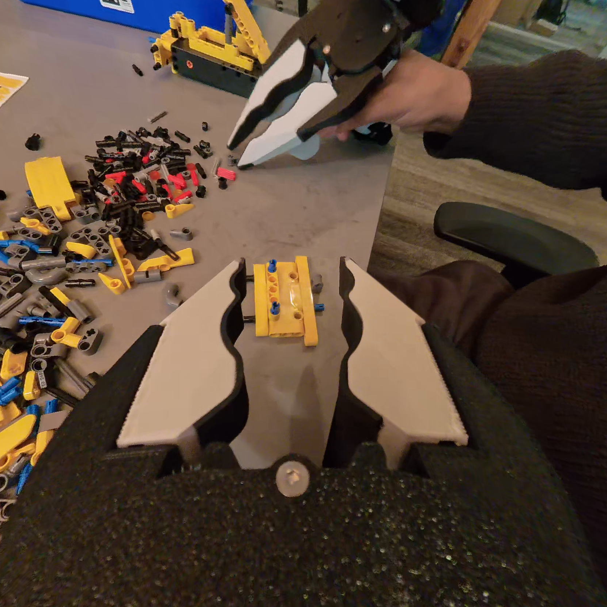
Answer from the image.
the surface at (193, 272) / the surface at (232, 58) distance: 258 mm
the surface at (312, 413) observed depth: 177 mm
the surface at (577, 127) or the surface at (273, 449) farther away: the surface at (577, 127)
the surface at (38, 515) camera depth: 51 mm
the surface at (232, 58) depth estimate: 302 mm
